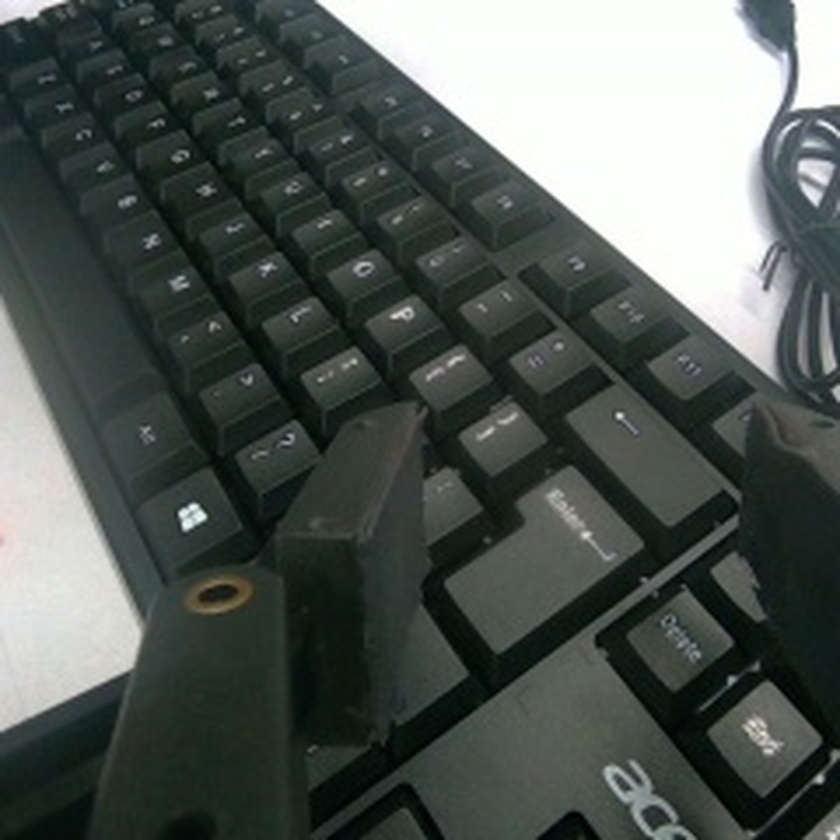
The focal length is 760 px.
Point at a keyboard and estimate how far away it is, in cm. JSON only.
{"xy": [285, 260], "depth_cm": 18.3}
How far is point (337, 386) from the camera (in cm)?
15.9
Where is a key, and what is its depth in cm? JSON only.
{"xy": [628, 446], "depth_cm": 14.8}
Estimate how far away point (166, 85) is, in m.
0.231
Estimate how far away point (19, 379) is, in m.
0.190
